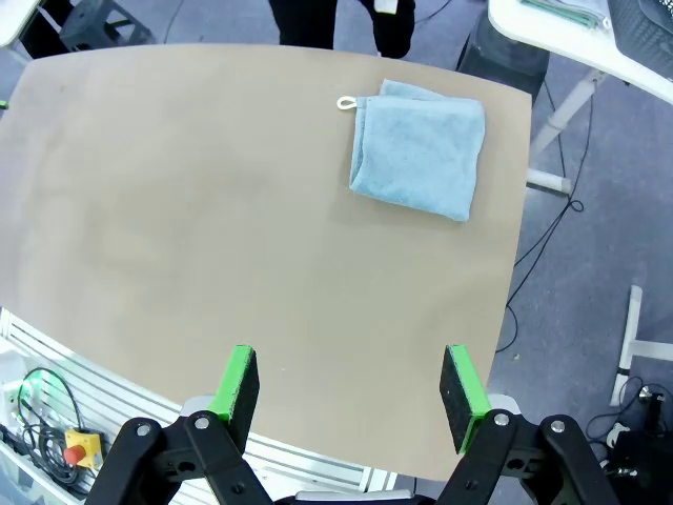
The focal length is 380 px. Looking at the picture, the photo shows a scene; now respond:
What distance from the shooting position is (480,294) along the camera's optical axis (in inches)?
19.13

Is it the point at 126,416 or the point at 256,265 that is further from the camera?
the point at 126,416

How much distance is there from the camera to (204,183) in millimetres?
551

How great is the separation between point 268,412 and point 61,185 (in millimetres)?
574

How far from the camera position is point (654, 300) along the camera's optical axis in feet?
4.072

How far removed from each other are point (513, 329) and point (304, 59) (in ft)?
3.907

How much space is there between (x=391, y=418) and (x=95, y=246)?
1.803 feet

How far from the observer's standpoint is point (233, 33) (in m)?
1.620

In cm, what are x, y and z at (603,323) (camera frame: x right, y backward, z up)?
(107.0, -126.5, -25.4)

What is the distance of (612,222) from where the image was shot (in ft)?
4.291

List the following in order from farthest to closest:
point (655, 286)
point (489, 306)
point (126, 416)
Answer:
point (655, 286) > point (126, 416) > point (489, 306)

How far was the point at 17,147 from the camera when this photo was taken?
2.066ft

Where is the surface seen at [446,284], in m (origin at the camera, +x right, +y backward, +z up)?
(0.144, -0.493, -0.032)

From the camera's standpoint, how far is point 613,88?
54.00 inches

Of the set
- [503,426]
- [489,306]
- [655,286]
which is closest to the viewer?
[503,426]

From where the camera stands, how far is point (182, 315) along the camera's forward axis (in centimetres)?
52.9

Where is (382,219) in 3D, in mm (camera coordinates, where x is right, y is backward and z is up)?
(60, -514, 56)

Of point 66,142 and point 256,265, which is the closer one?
point 256,265

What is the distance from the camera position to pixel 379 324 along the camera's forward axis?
1.628ft

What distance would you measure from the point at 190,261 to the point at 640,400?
175.5 cm

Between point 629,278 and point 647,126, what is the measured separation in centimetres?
78.4

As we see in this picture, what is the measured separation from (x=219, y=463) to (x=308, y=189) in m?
0.473
